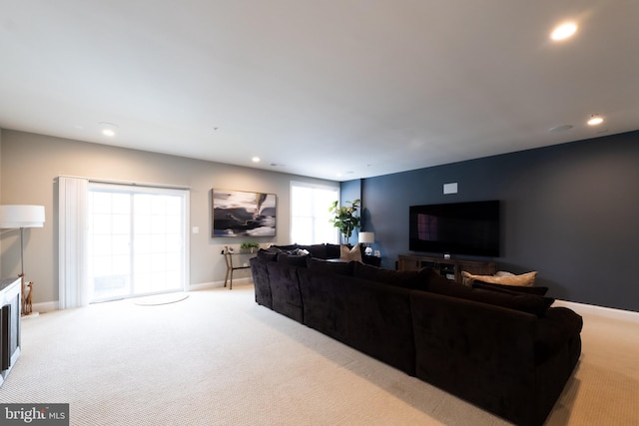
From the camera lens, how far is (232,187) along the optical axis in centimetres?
625

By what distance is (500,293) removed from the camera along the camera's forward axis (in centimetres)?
205

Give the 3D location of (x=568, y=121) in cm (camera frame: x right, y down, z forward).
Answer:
(317, -117, 358)

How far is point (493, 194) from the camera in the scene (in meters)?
5.36

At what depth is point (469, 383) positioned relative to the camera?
6.78ft

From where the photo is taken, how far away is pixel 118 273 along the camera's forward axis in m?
4.99

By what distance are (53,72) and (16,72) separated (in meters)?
0.32

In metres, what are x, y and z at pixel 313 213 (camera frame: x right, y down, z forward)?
(-0.18, 0.00, 7.83)

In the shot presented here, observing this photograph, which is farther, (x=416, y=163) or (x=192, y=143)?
(x=416, y=163)

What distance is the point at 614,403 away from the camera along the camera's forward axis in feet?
6.91

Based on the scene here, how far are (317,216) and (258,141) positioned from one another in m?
3.71

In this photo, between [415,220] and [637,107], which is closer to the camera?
[637,107]

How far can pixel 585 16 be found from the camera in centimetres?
180

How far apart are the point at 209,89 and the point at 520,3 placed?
259 cm

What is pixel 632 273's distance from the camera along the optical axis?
156 inches

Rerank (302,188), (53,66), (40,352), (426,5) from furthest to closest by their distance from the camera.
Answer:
(302,188) → (40,352) → (53,66) → (426,5)

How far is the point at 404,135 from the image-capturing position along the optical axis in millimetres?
4180

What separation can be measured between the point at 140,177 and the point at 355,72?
451 centimetres

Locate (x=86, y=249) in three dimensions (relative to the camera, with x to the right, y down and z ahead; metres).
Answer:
(-3.77, 0.60, 4.55)

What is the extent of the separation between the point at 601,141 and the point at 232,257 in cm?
682

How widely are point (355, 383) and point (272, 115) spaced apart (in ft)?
9.87

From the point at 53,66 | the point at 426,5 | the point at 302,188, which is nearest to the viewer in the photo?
the point at 426,5

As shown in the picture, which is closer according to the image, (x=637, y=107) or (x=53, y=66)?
(x=53, y=66)
